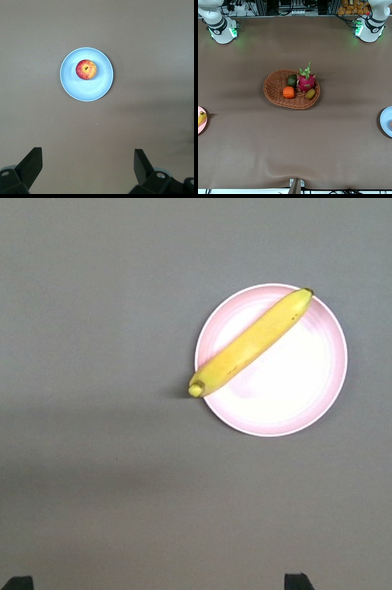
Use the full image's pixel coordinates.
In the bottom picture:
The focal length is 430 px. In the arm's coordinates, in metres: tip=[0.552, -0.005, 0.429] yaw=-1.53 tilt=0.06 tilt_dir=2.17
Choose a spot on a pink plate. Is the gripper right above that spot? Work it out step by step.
Pink plate: pixel (295, 398)
Where the gripper would land: (192, 424)
Gap right in the picture ≈ 0.140 m
Gap up in the picture ≈ 0.035 m
Picture right, in the arm's axes = (cos(yaw), sin(yaw)) = (cos(-1.53), sin(-1.53)) = (0.041, -0.999)
Picture up, in the arm's axes = (-sin(yaw), cos(yaw)) = (0.999, 0.041)
Move = gap right × picture right + gap up × picture up = 0.140 × (0.041, -0.999) + 0.035 × (0.999, 0.041) = (0.041, -0.138) m
Goal = tip + move = (0.552, -0.005) + (0.041, -0.138) = (0.593, -0.143) m
Distance to move = √(0.041² + (-0.138)²) = 0.144 m
Lined up (within 0.02 m)? 0.144 ≥ 0.02, so no
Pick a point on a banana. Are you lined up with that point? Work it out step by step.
Banana: pixel (250, 344)
Where the gripper would land: (192, 424)
Gap right in the picture ≈ 0.074 m
Gap up in the picture ≈ 0.107 m
Picture right, in the arm's axes = (cos(yaw), sin(yaw)) = (cos(-1.53), sin(-1.53)) = (0.041, -0.999)
Picture up, in the arm's axes = (-sin(yaw), cos(yaw)) = (0.999, 0.041)
Move = gap right × picture right + gap up × picture up = 0.074 × (0.041, -0.999) + 0.107 × (0.999, 0.041) = (0.110, -0.070) m
Goal = tip + move = (0.552, -0.005) + (0.110, -0.070) = (0.662, -0.075) m
Distance to move = √(0.110² + (-0.070)²) = 0.130 m
Lined up (within 0.02 m)? 0.130 ≥ 0.02, so no
